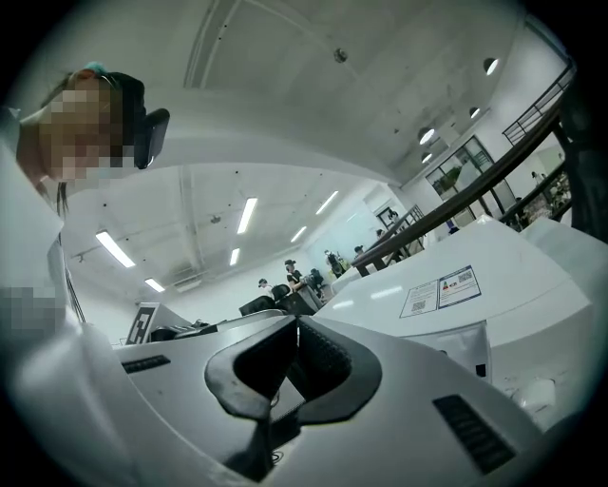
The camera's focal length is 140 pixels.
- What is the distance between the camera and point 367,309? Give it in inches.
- 9 inches.
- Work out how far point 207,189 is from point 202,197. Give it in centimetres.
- 21 centimetres.
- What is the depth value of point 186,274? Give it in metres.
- 3.88 metres.
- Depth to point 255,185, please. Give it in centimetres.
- 306 centimetres.
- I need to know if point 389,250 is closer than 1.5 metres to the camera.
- Yep.
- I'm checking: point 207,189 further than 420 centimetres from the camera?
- Nope.
